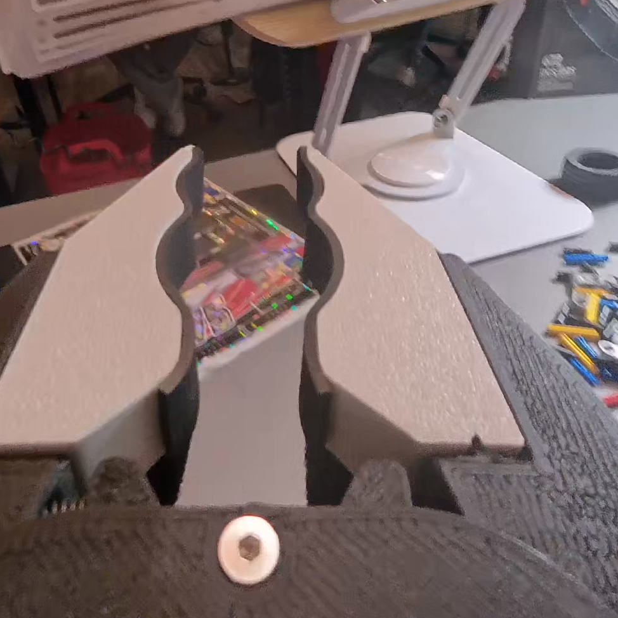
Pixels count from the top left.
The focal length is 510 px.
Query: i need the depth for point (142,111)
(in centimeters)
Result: About 200.2 centimeters.
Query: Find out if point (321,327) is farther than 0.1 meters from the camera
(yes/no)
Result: No.
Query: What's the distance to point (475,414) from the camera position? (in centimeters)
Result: About 7.4 centimeters.
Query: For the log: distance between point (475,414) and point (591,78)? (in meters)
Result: About 0.570 meters.
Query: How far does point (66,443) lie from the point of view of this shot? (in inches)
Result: About 2.6 inches.
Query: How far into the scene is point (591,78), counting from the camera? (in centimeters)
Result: About 51.5 centimeters.
